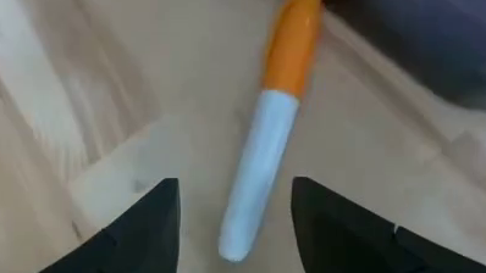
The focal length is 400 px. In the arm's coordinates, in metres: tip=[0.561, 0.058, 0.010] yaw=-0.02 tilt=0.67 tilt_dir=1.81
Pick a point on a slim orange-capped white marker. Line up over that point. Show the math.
Slim orange-capped white marker: at (266, 146)
Going straight down, the gripper lands at: (246, 203)
Error right in the picture: about 0.007 m
Error up in the picture: about 0.015 m
Picture right, in the arm's axes = (cos(yaw), sin(yaw)) = (cos(-0.02), sin(-0.02)) = (1.000, -0.020)
Picture up, in the arm's axes = (-sin(yaw), cos(yaw)) = (0.020, 1.000)
Move = error right * picture right + error up * picture up = 0.007 * (1.000, -0.020) + 0.015 * (0.020, 1.000) = (0.007, 0.015) m
Goal = tip + move = (0.561, 0.058) + (0.007, 0.015) = (0.568, 0.073) m
Length of the move = sqrt(0.007^2 + 0.015^2) = 0.017 m
Lined up before moving (within 0.02 m)? 0.017 < 0.02, so yes
